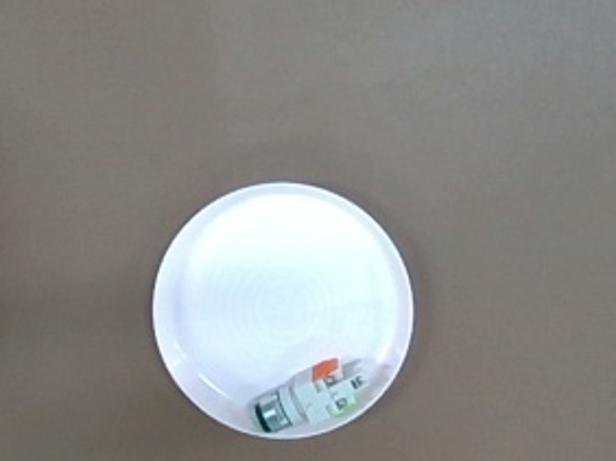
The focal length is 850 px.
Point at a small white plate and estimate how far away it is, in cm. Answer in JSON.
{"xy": [282, 280], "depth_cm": 60.3}
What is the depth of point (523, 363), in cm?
61.4
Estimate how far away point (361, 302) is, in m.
0.604
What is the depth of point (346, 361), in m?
0.607
